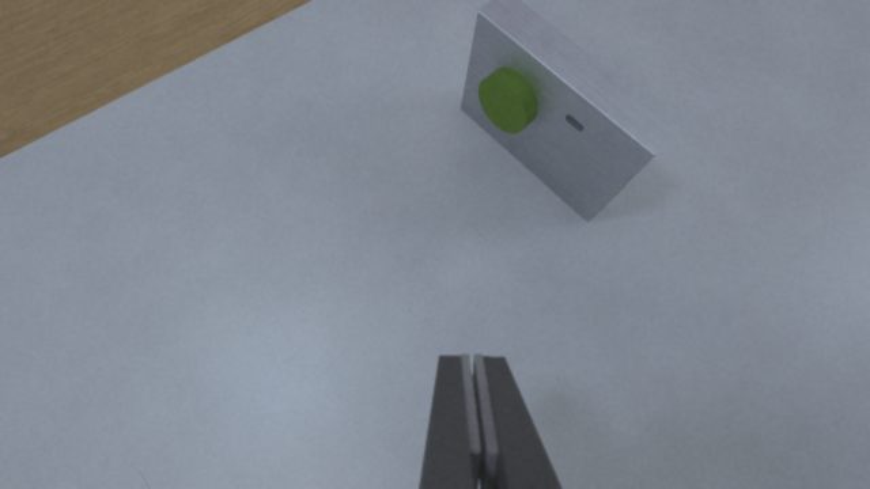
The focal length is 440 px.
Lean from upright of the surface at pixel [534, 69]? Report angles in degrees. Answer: 0
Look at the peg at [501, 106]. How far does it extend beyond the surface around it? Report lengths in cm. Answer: 0.9
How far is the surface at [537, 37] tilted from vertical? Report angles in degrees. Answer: 90
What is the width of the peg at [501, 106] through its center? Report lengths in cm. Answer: 3.2
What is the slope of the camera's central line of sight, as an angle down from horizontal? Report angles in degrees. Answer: 70
